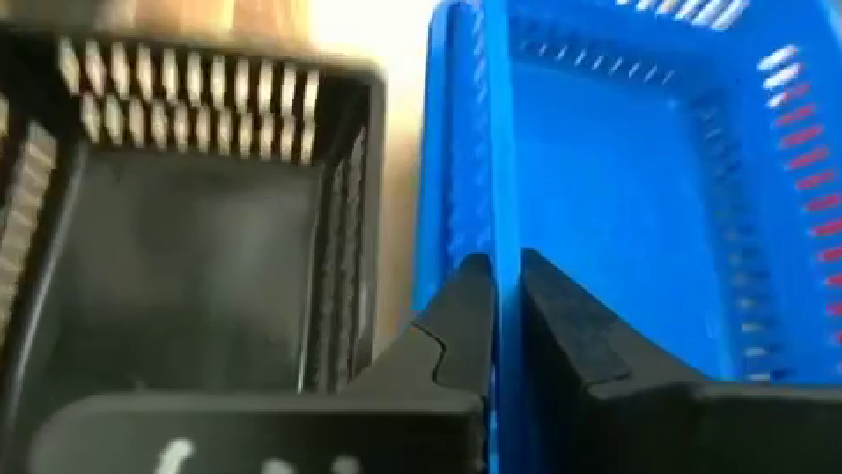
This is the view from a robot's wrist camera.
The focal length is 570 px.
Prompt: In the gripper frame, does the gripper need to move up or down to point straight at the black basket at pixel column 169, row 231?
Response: Go down.

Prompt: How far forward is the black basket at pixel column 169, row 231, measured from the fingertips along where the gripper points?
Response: Estimated 92mm.

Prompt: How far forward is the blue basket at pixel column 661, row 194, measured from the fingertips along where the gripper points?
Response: Estimated 91mm.

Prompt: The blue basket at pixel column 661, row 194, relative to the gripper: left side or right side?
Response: Confirmed: right.

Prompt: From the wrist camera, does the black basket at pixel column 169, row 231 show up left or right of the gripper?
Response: I'd say left.

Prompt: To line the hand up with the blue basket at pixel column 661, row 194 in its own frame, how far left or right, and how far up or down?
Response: Shift 69mm right and 20mm down.

